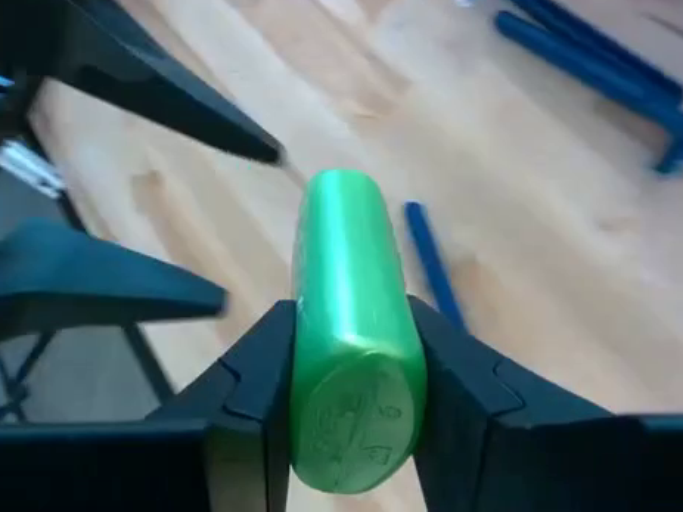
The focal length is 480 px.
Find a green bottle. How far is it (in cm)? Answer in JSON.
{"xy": [357, 388], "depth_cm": 7.7}
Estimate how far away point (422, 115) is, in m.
0.27
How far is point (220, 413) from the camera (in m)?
0.06
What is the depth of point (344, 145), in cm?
30.0
